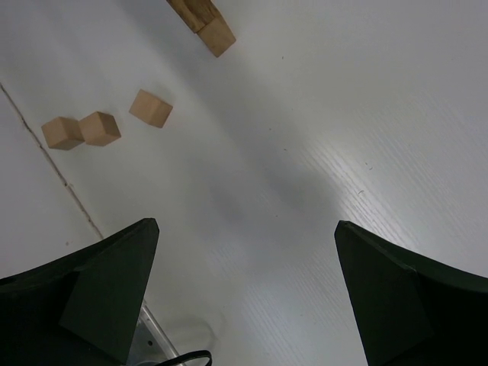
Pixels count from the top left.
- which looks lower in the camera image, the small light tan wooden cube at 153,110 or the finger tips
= The finger tips.
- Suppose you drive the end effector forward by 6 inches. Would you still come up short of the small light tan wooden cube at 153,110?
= Yes.
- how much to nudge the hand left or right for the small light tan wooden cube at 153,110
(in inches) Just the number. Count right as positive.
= -4.0
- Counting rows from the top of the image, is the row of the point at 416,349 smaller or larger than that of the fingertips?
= Larger.
